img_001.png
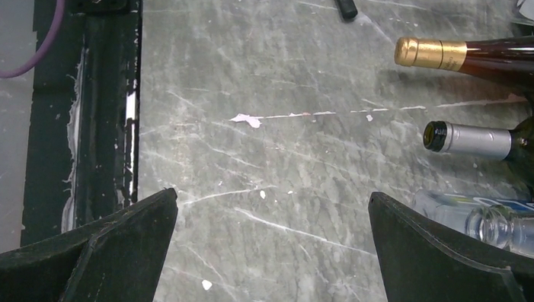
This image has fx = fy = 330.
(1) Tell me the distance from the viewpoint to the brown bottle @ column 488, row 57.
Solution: Approximately 31.0 cm.
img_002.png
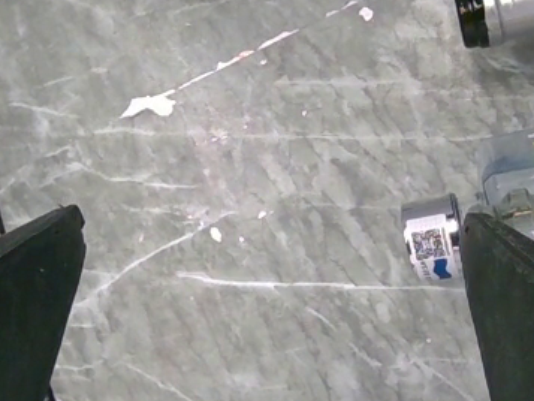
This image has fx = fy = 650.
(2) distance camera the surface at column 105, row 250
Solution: The camera is 38.5 cm from the surface at column 105, row 250.
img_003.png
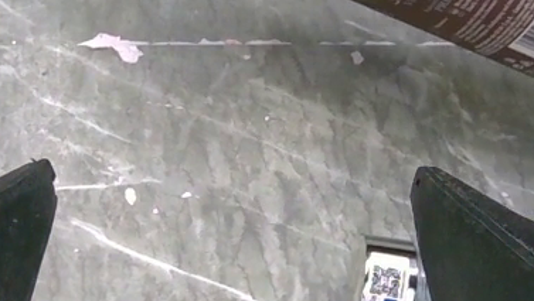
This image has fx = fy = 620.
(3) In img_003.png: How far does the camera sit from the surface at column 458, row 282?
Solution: That's 11.7 cm.
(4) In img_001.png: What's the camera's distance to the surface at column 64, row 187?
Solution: Looks like 36.0 cm.
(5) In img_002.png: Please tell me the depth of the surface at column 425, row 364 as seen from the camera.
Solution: The camera is 32.2 cm from the surface at column 425, row 364.
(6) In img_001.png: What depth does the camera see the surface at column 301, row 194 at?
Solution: Somewhere near 34.5 cm.
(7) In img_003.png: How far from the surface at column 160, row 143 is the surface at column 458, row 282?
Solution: 23.0 cm
